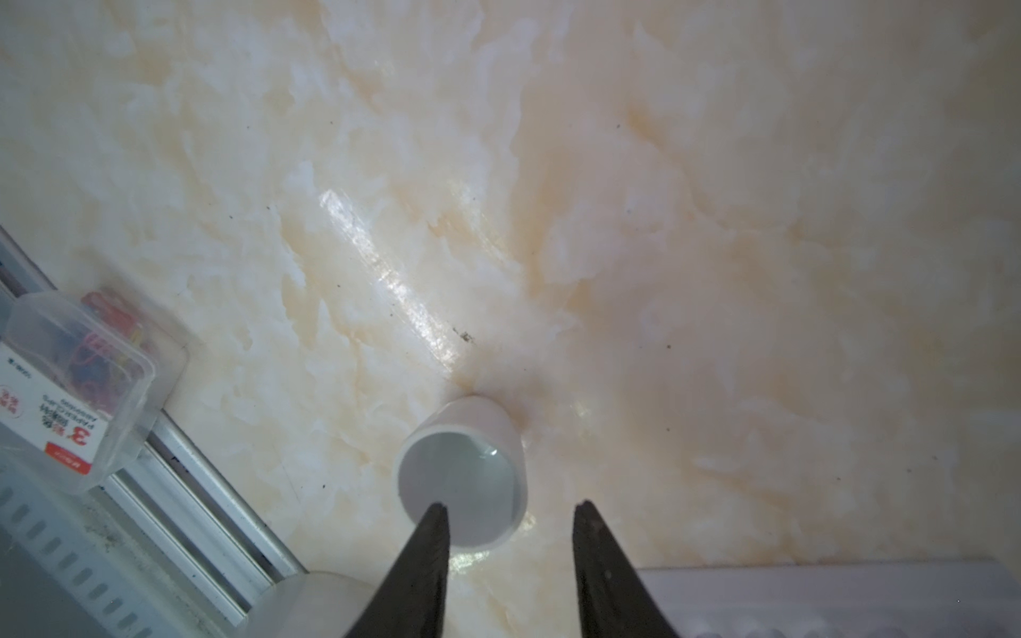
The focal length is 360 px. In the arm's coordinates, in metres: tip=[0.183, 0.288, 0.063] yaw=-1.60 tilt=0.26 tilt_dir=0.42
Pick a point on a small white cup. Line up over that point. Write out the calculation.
Small white cup: pixel (469, 486)
Where the gripper would land: (519, 415)
Error right in the picture ≈ -0.017 m
Error up in the picture ≈ -0.014 m
Picture right, in the arm's axes = (cos(yaw), sin(yaw)) = (cos(-1.60), sin(-1.60)) = (-0.029, -1.000)
Picture up, in the arm's axes = (-sin(yaw), cos(yaw)) = (1.000, -0.029)
Move = error right × picture right + error up × picture up = -0.017 × (-0.029, -1.000) + (-0.014) × (1.000, -0.029) = (-0.014, 0.017) m
New position = tip + move = (0.183, 0.288) + (-0.014, 0.017) = (0.169, 0.305) m
Length of the move = √((-0.014)² + 0.017²) = 0.022 m
Lined up before the move (within 0.02 m)? 0.022 ≥ 0.02, so no
